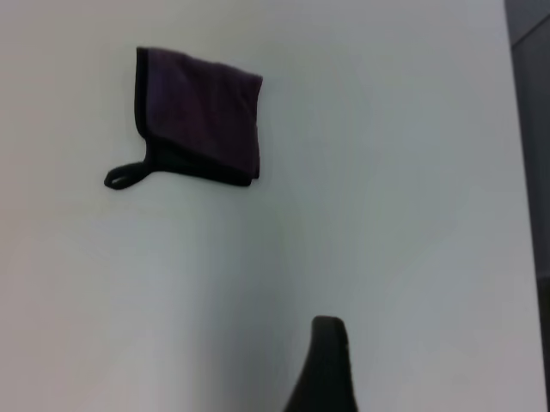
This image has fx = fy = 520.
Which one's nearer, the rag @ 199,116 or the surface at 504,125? the rag @ 199,116
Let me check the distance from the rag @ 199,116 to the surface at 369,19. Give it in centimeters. about 21.2 centimeters
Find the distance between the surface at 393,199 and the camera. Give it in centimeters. about 49.6 centimeters
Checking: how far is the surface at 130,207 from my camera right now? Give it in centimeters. about 45.4 centimeters
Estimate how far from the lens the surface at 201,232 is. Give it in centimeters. about 45.9 centimeters
